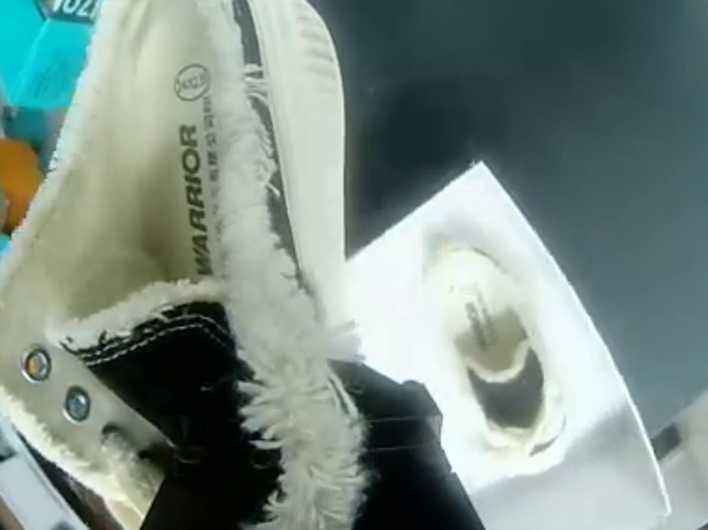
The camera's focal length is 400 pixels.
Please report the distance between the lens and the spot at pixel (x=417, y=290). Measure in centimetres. 37.8
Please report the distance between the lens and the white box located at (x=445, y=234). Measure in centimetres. 35.9
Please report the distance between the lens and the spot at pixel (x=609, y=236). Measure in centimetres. 32.0
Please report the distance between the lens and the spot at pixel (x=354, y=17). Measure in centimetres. 33.3
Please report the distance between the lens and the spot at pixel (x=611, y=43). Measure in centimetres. 27.4
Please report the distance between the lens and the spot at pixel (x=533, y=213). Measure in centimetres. 33.6
